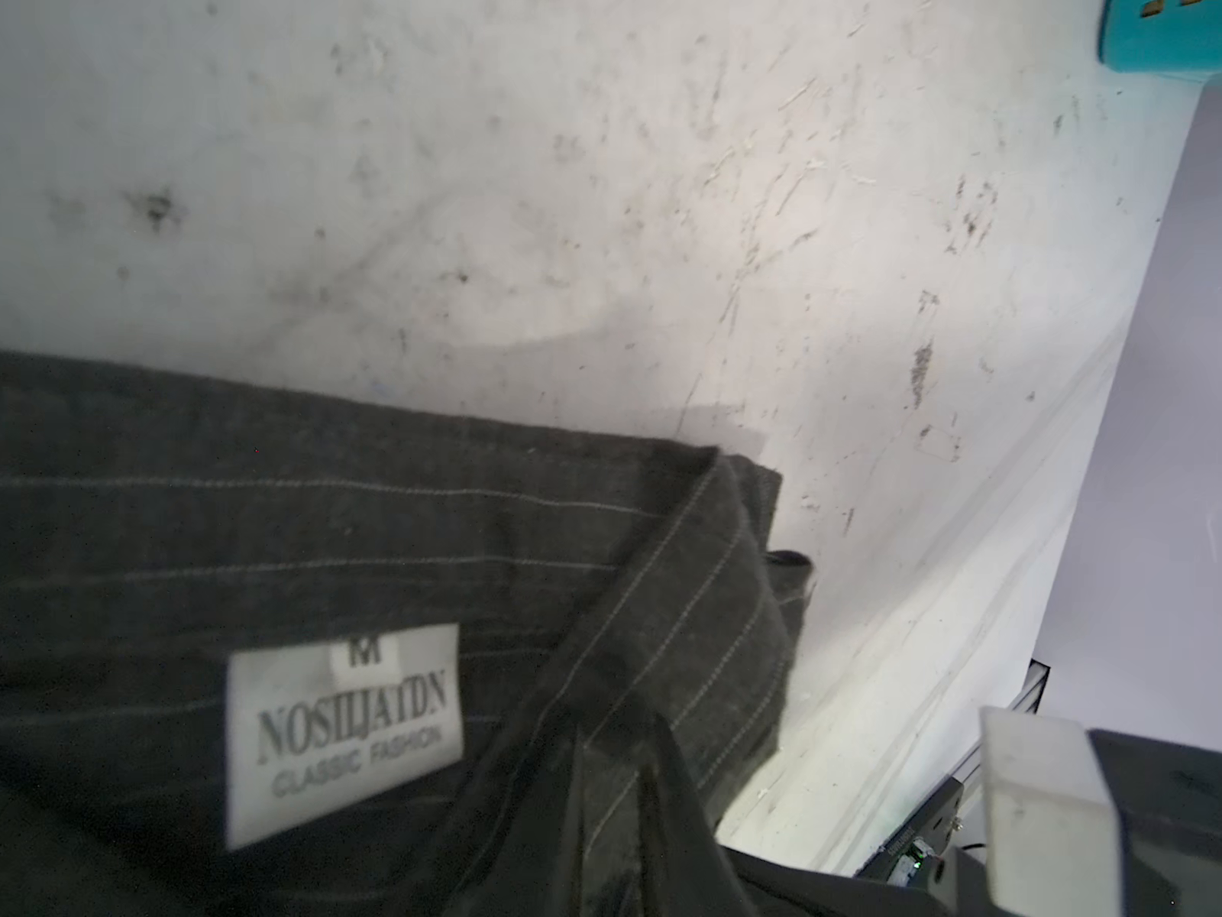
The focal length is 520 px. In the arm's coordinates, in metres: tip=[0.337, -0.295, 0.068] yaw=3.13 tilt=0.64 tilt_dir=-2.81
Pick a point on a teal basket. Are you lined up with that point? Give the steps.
Teal basket: at (1174, 36)
Where the gripper would land if lowered vertically: (506, 622)
Gap right in the picture ≈ 0.313 m
Gap up in the picture ≈ 0.182 m
Picture right, in the arm's axes = (cos(yaw), sin(yaw)) = (cos(3.13), sin(3.13)) = (-1.000, 0.012)
Picture up, in the arm's axes = (-sin(yaw), cos(yaw)) = (-0.012, -1.000)
Move = gap right · picture right + gap up · picture up = 0.313 · (-1.000, 0.012) + 0.182 · (-0.012, -1.000) = (-0.315, -0.178) m
Target = tip + move = (0.337, -0.295) + (-0.315, -0.178) = (0.022, -0.473) m
Length of the move = √((-0.315)² + (-0.178)²) = 0.362 m
Lined up (within 0.02 m)? 0.362 ≥ 0.02, so no
